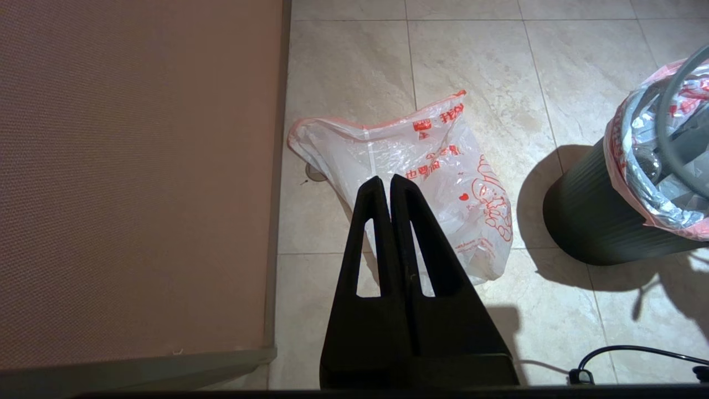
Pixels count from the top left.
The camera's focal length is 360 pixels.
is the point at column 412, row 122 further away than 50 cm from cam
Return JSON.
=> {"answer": true}
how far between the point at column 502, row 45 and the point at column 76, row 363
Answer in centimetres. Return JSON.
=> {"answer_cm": 105.3}
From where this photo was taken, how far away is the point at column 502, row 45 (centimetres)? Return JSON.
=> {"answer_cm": 95.2}
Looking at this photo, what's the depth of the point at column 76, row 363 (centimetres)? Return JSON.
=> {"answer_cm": 20.6}
